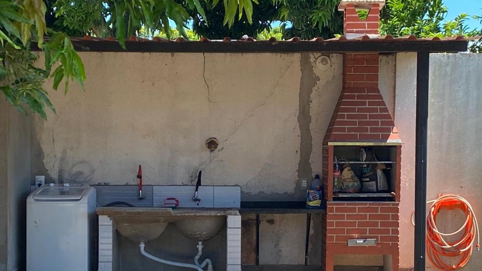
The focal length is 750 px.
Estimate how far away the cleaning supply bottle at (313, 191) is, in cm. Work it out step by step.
Endpoints: (315, 174), (315, 208)
True size ≈ 36.2 cm
Size in pixels = 208 - 174 = 34 px
Depth = focal length × true size / size in pixels = 750 × 36.2 / 34 = 798.5 cm
